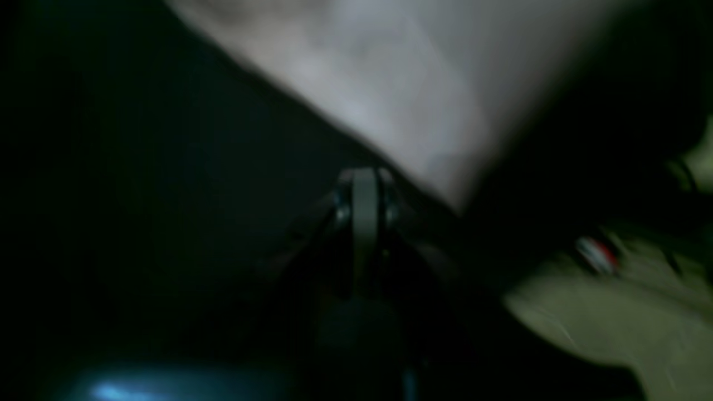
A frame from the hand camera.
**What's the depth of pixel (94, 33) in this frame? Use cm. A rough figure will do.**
21

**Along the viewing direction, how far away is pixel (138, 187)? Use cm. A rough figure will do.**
22

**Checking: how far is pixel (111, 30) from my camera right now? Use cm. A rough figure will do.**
21

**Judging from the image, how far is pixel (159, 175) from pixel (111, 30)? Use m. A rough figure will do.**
0.10

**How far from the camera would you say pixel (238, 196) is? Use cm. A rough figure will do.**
21

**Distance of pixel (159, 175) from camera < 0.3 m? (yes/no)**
Yes

